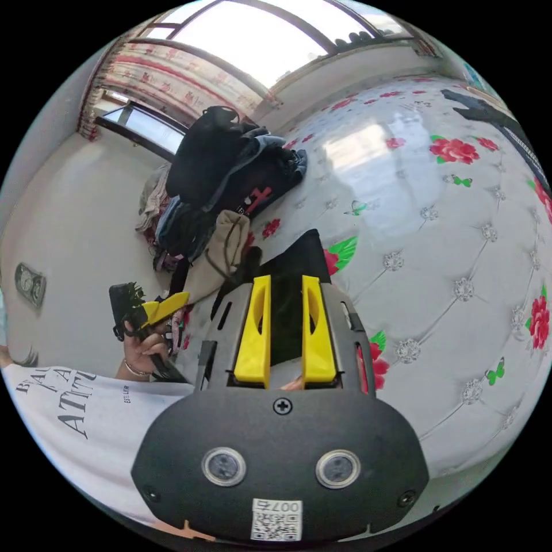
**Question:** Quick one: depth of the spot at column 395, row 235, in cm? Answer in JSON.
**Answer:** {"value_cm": 22.6}

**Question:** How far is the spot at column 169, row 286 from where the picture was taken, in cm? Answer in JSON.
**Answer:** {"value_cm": 141.3}

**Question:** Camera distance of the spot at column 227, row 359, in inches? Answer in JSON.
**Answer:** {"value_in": 2.5}

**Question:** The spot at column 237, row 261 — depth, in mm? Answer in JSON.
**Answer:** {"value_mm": 569}

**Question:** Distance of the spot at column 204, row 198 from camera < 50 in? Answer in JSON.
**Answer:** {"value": true}

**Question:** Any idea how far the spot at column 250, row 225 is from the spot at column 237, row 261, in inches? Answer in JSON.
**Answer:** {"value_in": 7.4}

